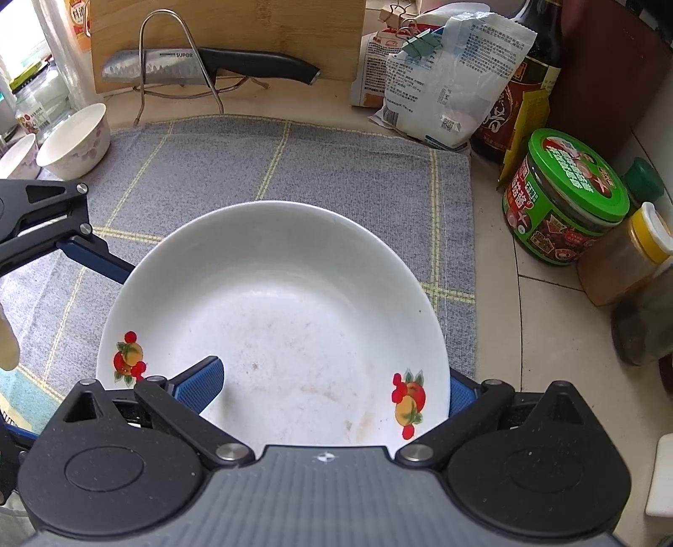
(1) Estimate the true distance between the grey checked cloth located at [337, 168] and the knife located at [238, 62]. A rough figure will do. Say it as you would aloud.
Solution: Six inches.
(2) Tell me: the grey checked cloth located at [337, 168] or point [298, 279], which is nearer the camera?
Solution: Point [298, 279].
(3) I need the actual distance from point [454, 355] to the green-lidded jar located at [564, 198], not the on-screen one. A rough figure will do. Say it as you would aloud.
Solution: Six inches.
(4) Which has the larger depth value, point [518, 145] or the white plate located at [278, 320]?
Solution: Point [518, 145].
(5) How far apart are the white plate located at [278, 320] and point [324, 112] in real space, point to point? A rough figure will do. Say it as you would aloud.
Solution: Ten inches.
(6) Which is the far one, the green-lidded jar located at [564, 198] or the knife located at [238, 62]?
Solution: The knife.
